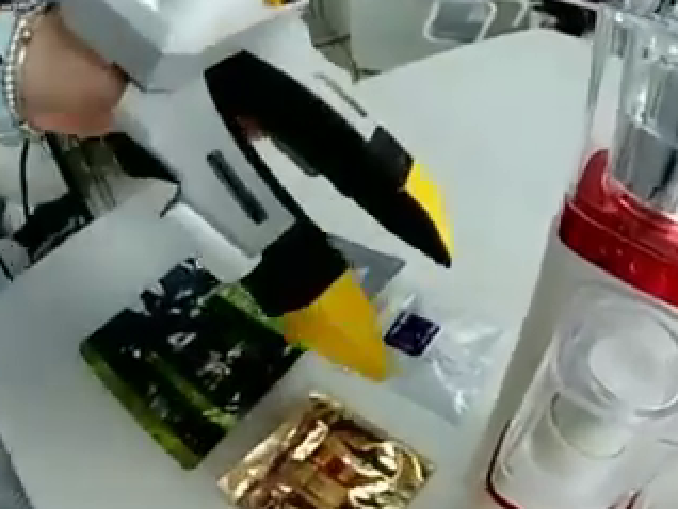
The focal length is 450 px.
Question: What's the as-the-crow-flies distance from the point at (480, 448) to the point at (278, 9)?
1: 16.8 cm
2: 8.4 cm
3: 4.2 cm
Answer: 1

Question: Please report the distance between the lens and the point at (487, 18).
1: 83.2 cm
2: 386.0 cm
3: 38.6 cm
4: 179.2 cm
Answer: 4

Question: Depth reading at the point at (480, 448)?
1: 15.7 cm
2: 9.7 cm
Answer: 1

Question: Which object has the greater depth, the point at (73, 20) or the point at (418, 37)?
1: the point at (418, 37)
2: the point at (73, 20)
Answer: 1

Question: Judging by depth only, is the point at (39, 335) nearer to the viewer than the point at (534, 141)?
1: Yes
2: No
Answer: 1

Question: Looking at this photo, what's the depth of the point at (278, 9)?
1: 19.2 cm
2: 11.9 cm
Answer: 2

